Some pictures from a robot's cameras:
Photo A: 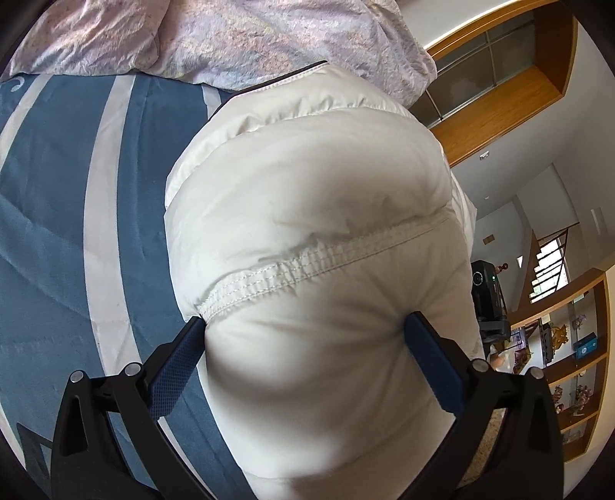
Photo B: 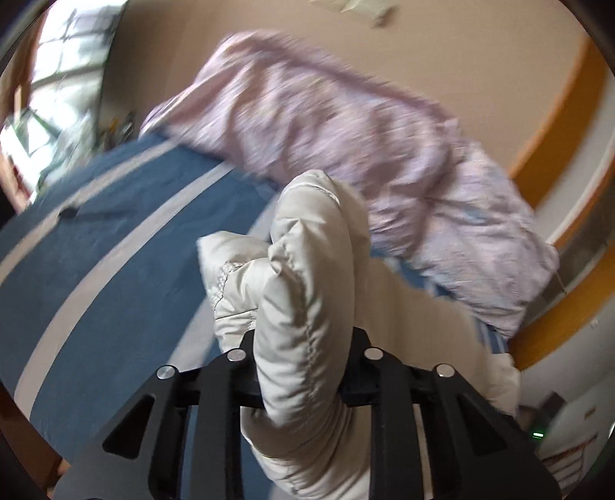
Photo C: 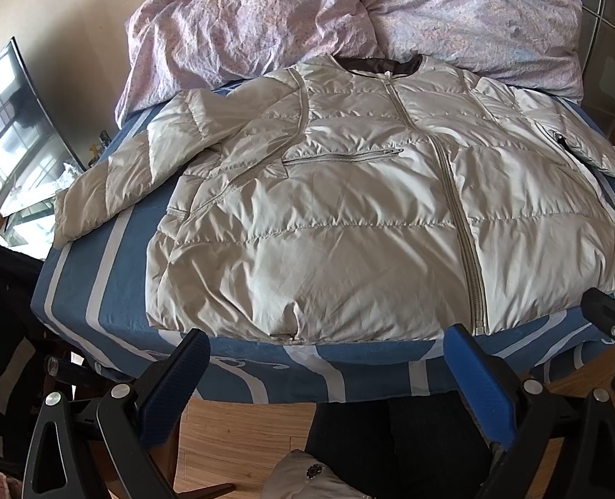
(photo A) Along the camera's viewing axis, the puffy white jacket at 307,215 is 3.5 inches out.
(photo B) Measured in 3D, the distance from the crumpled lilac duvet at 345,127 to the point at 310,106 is 3.0 inches.
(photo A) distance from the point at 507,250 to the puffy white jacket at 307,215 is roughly 179.5 inches
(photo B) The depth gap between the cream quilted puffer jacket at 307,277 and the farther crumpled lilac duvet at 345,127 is 12.3 inches.
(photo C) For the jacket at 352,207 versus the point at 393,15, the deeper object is the point at 393,15.
